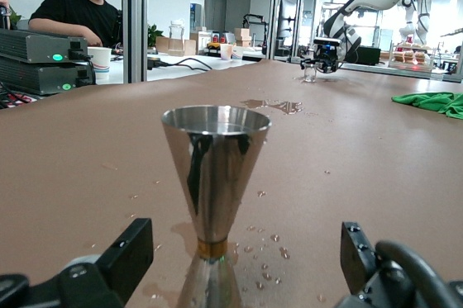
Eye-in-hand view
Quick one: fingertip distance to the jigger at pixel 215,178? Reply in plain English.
My estimate: 5.4 centimetres.

